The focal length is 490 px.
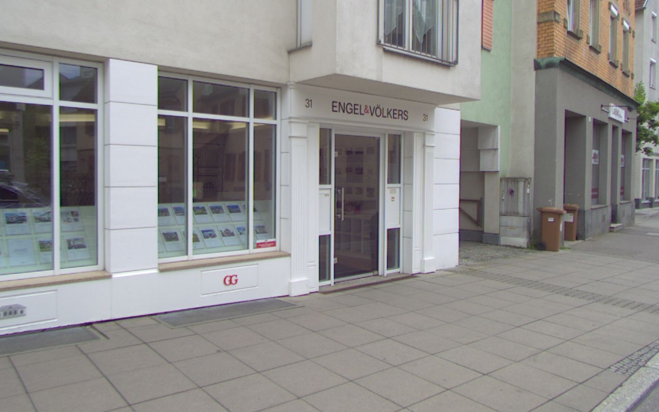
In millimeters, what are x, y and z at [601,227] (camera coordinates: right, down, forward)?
(7608, 566, 14688)

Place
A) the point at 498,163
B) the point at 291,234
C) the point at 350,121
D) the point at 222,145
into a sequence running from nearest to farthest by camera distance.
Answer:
the point at 291,234
the point at 350,121
the point at 498,163
the point at 222,145

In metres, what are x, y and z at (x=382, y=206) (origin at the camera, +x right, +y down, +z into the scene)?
(0.81, 0.01, 7.82)

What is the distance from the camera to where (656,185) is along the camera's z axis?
3223 centimetres

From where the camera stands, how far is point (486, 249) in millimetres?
10863

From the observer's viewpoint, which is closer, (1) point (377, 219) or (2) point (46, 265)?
(2) point (46, 265)

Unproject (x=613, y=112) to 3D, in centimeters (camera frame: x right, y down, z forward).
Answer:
(845, -272, 1548)

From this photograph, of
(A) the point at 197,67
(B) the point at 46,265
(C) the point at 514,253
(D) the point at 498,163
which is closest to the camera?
(B) the point at 46,265

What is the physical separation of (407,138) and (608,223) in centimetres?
1020

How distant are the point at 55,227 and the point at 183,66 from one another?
6.80 feet

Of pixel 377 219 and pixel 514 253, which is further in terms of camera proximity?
pixel 514 253

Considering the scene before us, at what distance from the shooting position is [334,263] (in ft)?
28.0

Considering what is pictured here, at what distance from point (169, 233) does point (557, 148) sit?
30.4 ft

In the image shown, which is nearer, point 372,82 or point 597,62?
point 372,82

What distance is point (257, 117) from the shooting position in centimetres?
609

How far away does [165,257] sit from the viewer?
533 cm

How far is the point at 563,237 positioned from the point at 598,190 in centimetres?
485

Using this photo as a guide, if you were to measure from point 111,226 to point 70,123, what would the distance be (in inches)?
41.4

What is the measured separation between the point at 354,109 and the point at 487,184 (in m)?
6.40

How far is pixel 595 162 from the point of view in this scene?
13992 mm

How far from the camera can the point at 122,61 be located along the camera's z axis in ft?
15.6

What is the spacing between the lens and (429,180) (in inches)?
321

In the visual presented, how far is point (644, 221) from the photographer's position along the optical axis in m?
20.4
